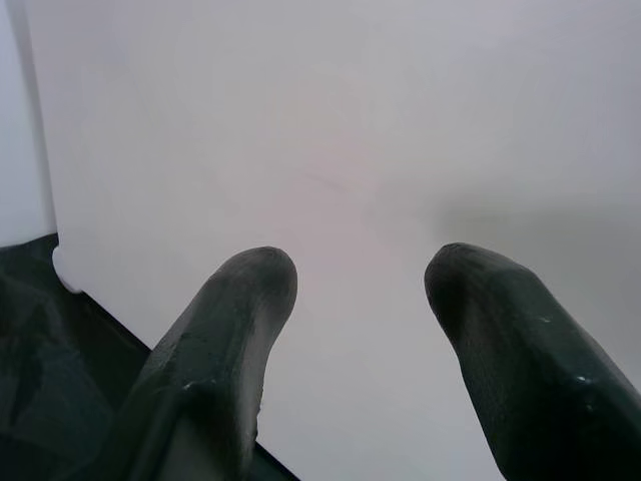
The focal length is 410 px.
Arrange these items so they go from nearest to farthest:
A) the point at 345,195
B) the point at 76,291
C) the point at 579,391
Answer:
the point at 579,391 < the point at 345,195 < the point at 76,291

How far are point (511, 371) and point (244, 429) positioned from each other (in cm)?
4.4

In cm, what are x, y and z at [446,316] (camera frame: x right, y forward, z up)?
(2.7, 9.2, -1.8)

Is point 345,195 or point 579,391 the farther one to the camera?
point 345,195

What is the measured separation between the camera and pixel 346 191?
0.187 meters

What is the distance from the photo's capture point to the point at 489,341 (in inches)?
2.80

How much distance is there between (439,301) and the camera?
94 millimetres

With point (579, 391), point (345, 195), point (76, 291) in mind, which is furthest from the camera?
point (76, 291)

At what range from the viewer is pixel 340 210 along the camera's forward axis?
19.0 centimetres

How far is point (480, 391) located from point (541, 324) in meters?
0.019

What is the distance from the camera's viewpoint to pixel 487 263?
7.9 centimetres

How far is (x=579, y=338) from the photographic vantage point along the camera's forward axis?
2.40 inches

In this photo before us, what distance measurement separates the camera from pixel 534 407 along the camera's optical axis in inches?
2.34

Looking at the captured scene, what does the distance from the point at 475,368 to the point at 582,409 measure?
0.076ft

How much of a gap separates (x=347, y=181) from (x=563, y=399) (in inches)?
5.50

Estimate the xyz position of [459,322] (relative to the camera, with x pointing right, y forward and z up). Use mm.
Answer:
(28, 85, -18)

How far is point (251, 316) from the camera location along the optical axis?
0.069m

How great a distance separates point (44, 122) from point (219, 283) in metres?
0.419

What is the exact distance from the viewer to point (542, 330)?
62mm

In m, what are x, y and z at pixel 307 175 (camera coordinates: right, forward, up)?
(-0.009, 0.199, 0.030)

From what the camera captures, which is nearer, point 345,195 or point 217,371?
point 217,371
